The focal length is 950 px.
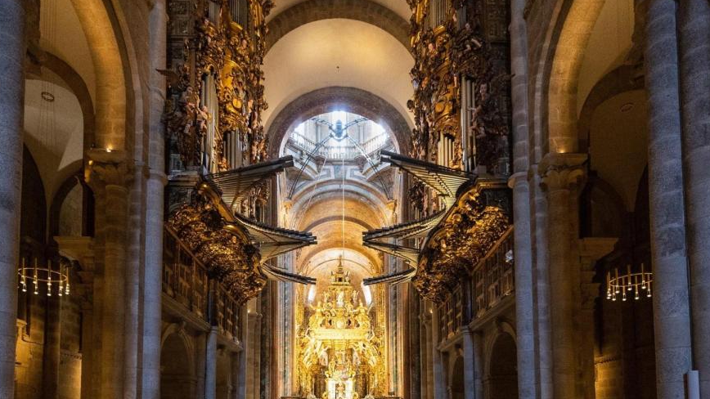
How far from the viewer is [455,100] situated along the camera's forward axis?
2285 centimetres

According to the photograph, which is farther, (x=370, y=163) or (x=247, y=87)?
(x=370, y=163)

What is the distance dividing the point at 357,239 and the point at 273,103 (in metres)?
25.0

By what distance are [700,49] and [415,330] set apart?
103 ft

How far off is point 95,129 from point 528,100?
8.23 meters

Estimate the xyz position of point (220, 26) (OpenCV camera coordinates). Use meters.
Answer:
(-3.19, -4.10, 22.48)

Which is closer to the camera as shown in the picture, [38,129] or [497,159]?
[497,159]

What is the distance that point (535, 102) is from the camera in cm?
1751

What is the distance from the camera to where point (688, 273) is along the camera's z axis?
32.1 feet

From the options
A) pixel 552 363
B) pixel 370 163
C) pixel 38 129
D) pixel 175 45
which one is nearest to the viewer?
pixel 552 363

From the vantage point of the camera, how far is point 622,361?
22.6 meters

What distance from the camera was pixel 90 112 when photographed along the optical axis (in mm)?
19416

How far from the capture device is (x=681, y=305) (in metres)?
9.76

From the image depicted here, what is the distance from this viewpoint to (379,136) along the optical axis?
55.5 meters

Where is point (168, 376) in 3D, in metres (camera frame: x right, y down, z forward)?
(-4.63, 4.41, 23.54)

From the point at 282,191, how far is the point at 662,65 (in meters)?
38.7

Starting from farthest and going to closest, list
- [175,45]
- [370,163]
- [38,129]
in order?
[370,163] → [38,129] → [175,45]

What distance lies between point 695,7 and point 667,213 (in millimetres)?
2150

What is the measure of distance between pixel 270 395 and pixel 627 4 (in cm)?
2915

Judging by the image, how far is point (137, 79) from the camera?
17.4 metres

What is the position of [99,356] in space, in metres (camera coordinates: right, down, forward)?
(-4.43, 2.73, 16.38)

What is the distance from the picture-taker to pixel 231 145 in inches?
1001

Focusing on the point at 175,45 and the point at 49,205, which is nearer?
the point at 175,45
